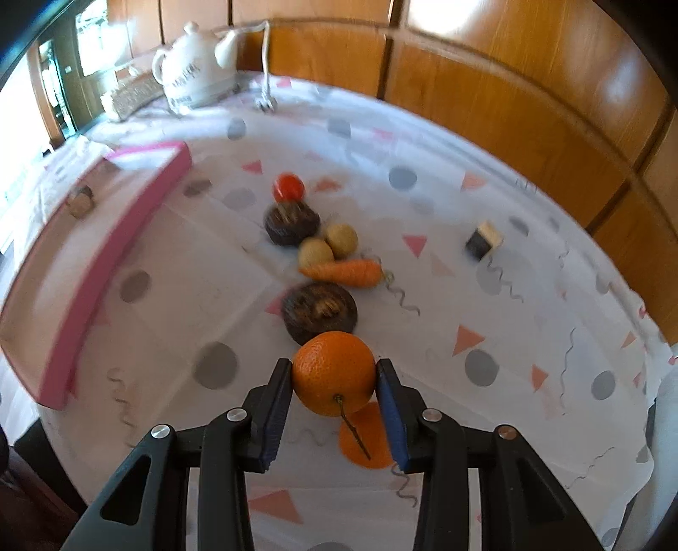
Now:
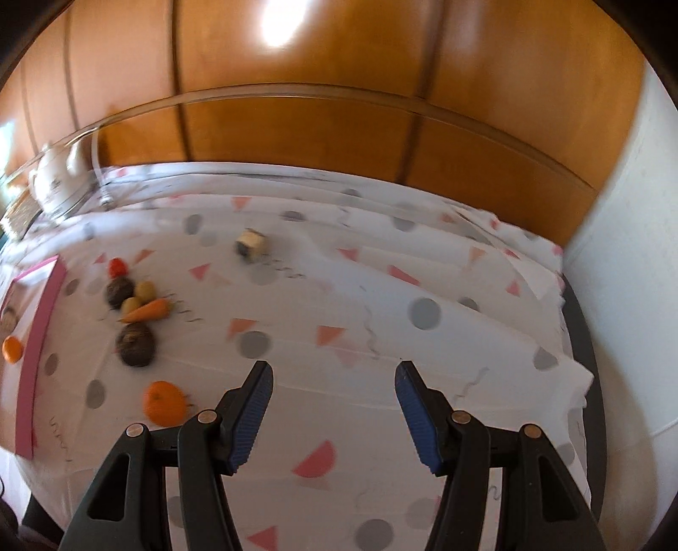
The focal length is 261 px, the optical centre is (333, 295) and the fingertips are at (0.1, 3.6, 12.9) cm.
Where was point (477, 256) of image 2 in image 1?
[630, 340]
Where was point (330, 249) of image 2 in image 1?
[547, 281]
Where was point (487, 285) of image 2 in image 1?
[626, 369]
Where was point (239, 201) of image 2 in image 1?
[467, 180]
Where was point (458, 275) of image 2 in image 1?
[617, 352]
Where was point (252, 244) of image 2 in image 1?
[494, 243]
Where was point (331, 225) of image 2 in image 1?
[550, 254]
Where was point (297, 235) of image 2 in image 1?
[521, 250]
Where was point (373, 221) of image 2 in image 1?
[582, 270]
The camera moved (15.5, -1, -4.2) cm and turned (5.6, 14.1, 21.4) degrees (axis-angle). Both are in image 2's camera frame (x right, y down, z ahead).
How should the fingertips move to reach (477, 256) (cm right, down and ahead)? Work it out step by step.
Match in image 1: (630, 340)
Lens distortion: too large to triangulate
Depth ≈ 29.6 cm
Right of the camera ≈ 18.5 cm
Down from the camera ≈ -5.1 cm
Offset = (right, down, depth) - fingertips = (18.5, -5.1, 29.6) - (0.1, 3.6, 12.9) = (18.4, -8.7, 16.7) cm
Between the fingers? no
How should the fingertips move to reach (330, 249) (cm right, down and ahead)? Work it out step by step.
Match in image 1: (547, 281)
Lens distortion: too large to triangulate
Depth ≈ 28.4 cm
Right of the camera = (x - centre x) × depth / focal length = (330 - 333) × 28.4 / 261 = -0.3 cm
Down from the camera = (y - centre y) × depth / focal length = (249 - 295) × 28.4 / 261 = -5.0 cm
Offset = (right, down, depth) - fingertips = (-0.3, -5.0, 28.4) - (0.1, 3.6, 12.9) = (-0.4, -8.6, 15.5) cm
Between the fingers? no
